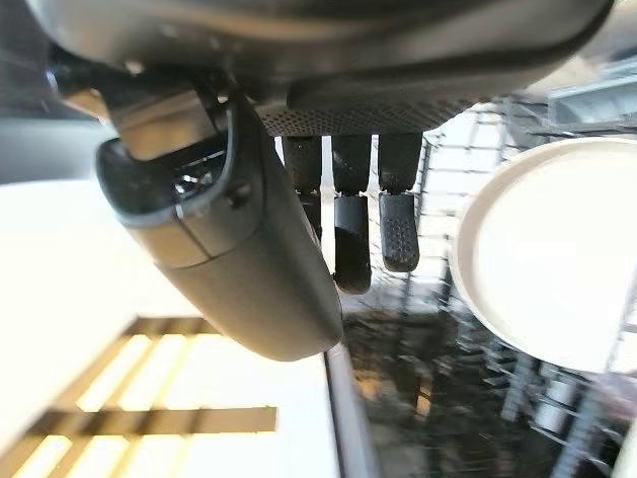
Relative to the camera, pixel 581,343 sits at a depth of 32.1cm.
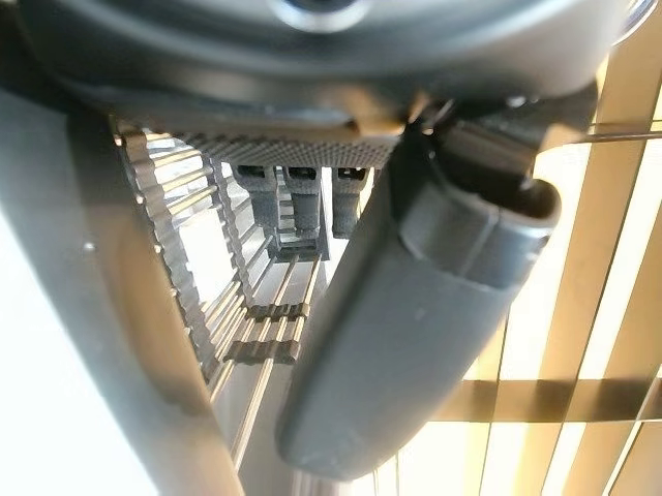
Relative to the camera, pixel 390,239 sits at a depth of 4.8cm.
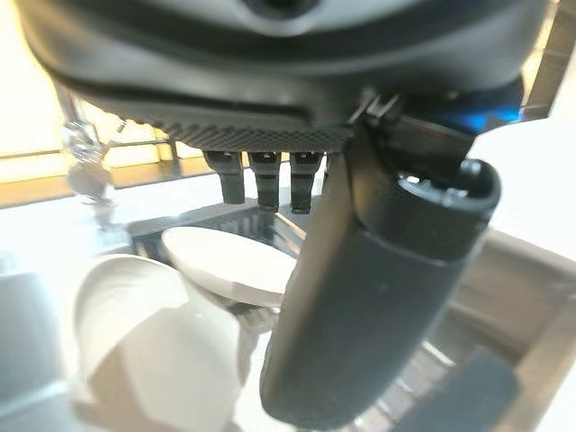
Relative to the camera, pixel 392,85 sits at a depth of 5.0cm.
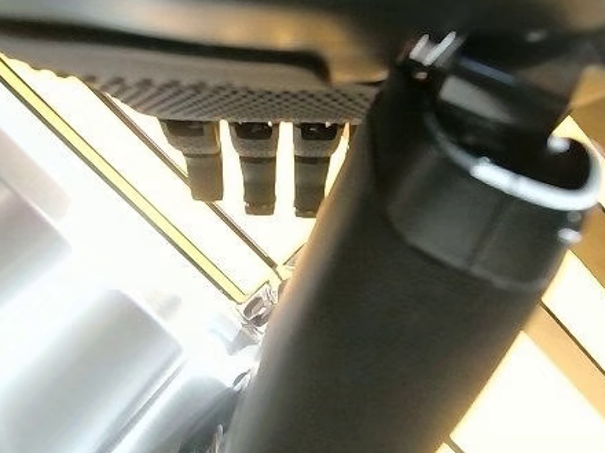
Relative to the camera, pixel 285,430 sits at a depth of 6.8cm.
